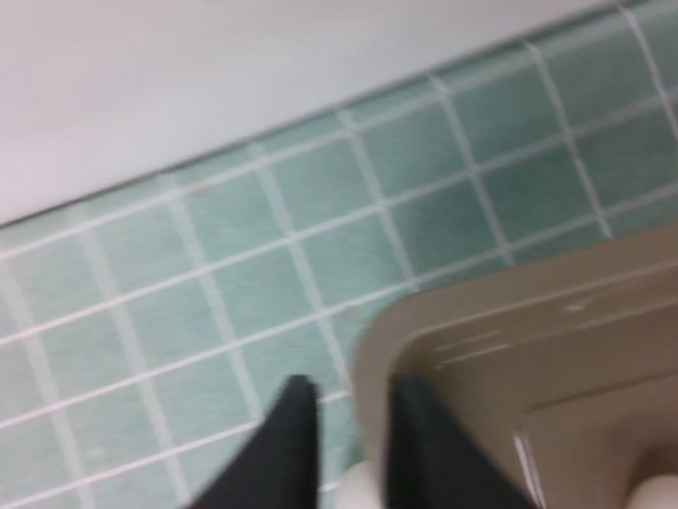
How much distance lies between the ball at pixel column 355, row 490 and the surface at column 635, row 351, point to point?
A: 3.9 inches
B: 5.8 inches
C: 2.6 inches
D: 1.7 inches
B
At what distance from the camera does the ball at pixel column 355, row 490 appear?
A: 5.9 inches
B: 4.2 inches
C: 8.3 inches
D: 11.6 inches
D
Camera distance of the surface at column 669, row 399?
A: 5.5 inches
B: 11.8 inches
B
Tell me the distance from the viewpoint to the surface at column 635, row 351.
A: 7.0 inches
B: 4.2 inches
C: 11.9 inches
C
